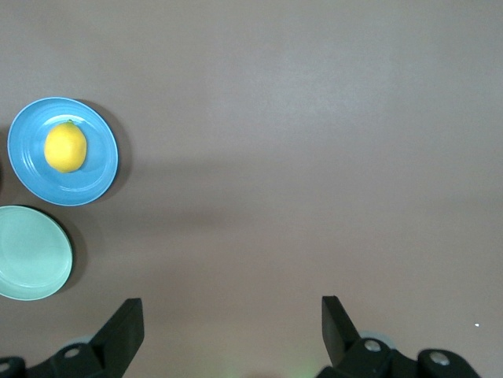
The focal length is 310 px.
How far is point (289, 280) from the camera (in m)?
0.63
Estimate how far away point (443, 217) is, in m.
0.60
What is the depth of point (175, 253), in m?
0.62
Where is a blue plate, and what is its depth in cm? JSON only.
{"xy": [98, 168], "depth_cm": 57.3}
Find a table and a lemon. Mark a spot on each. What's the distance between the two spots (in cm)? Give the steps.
Table: at (232, 326), depth ≈ 64.8 cm
Lemon: at (65, 146), depth ≈ 51.3 cm
Offset across the image ≈ 45.6 cm
Depth offset = 64.8 − 51.3 = 13.5 cm
Straight-line distance = √(offset across the image² + depth offset²) = √(45.6² + 13.5²) = 47.6 cm
